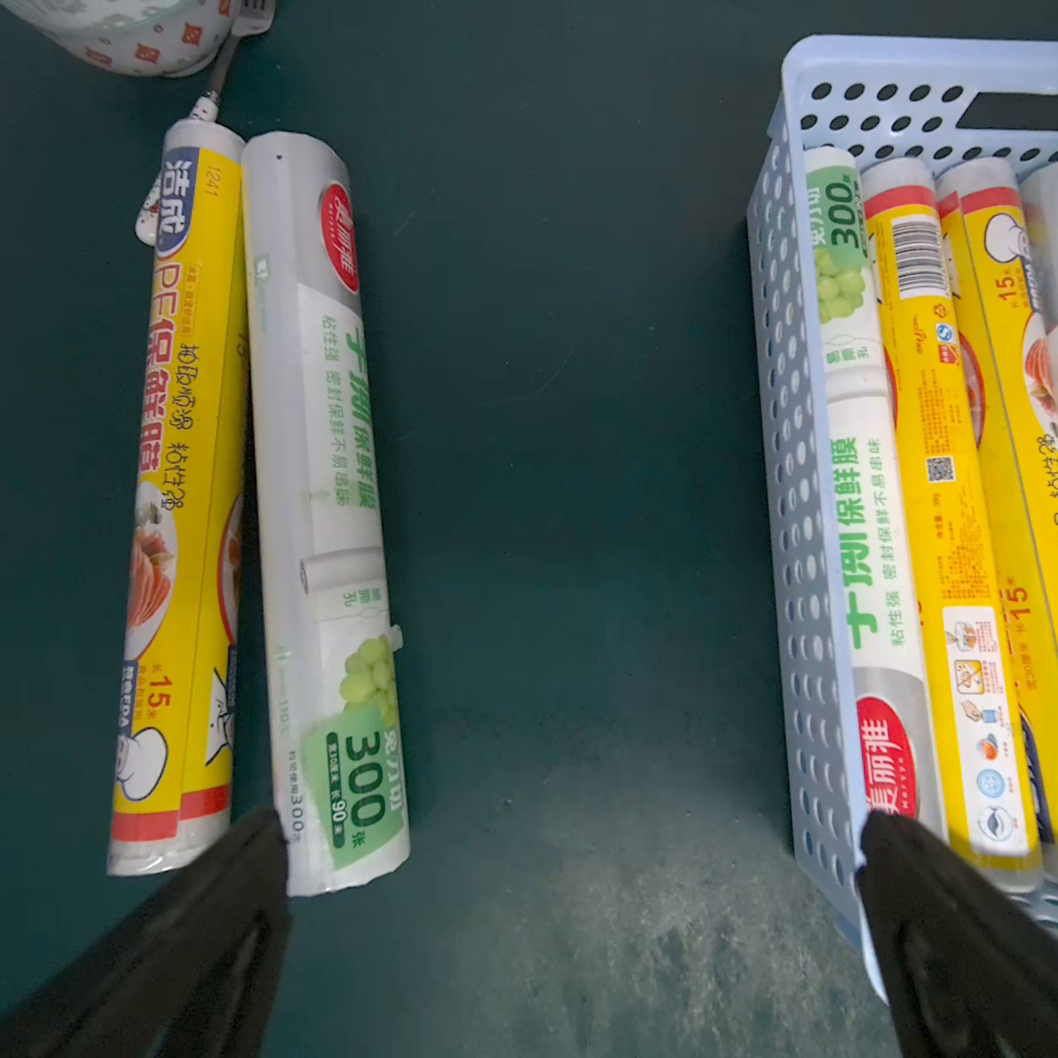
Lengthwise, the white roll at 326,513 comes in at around 30 centimeters.
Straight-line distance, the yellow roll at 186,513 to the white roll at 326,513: 6 centimeters.
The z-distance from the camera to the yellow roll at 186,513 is 24 centimeters.
